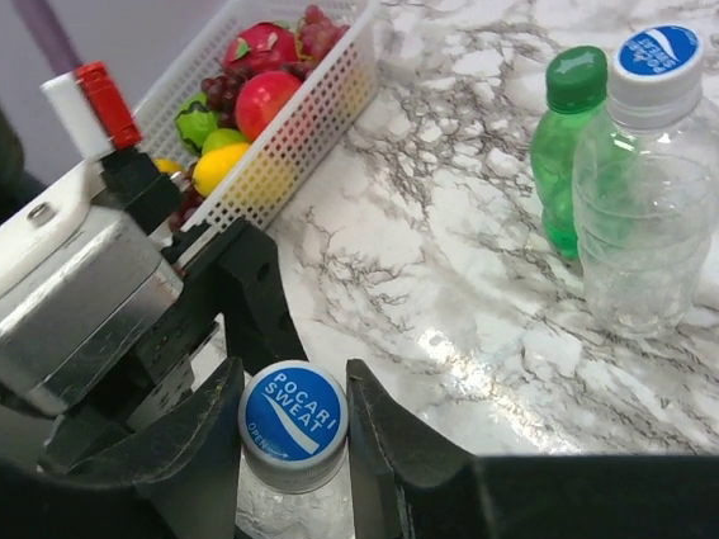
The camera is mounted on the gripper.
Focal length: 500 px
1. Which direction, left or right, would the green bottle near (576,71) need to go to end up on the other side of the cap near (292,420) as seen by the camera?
left
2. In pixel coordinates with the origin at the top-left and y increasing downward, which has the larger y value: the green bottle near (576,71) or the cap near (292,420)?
the cap
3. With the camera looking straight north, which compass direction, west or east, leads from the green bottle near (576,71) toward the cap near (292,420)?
west
